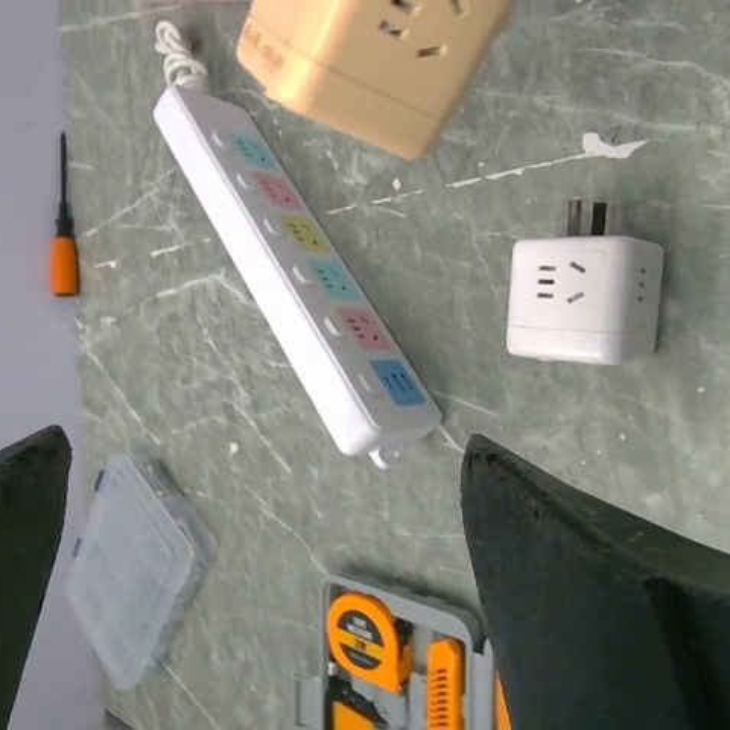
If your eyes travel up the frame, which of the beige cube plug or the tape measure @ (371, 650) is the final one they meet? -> the beige cube plug
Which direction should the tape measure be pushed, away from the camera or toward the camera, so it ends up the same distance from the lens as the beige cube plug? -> toward the camera
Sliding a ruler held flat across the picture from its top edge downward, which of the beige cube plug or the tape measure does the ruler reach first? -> the beige cube plug
